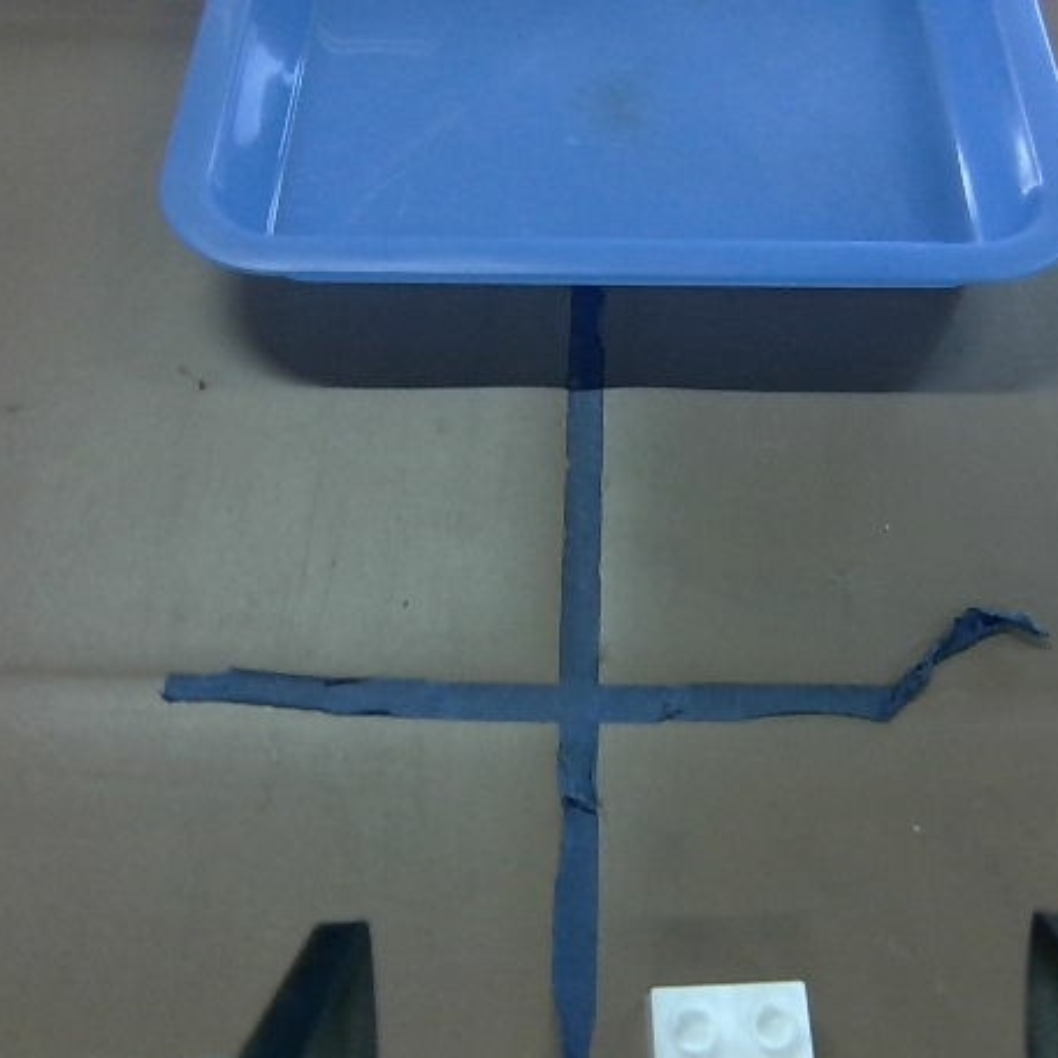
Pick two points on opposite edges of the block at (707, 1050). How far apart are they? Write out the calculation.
True size ≈ 3.1 cm
Endpoints: (652, 1053), (810, 1046)
Size in pixels = √((810 - 652)² + (1053 - 1046)²) = 158 px
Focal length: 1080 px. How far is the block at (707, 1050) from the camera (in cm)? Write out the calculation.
Depth = focal length × true size / size in pixels = 1080 × 3.1 / 158 = 21.2 cm
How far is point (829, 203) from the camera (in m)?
0.35
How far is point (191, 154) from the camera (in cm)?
31.0
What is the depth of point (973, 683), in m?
0.27
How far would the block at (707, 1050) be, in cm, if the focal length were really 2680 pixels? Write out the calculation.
Depth = focal length × true size / size in pixels = 2680 × 3.1 / 158 = 52.6 cm
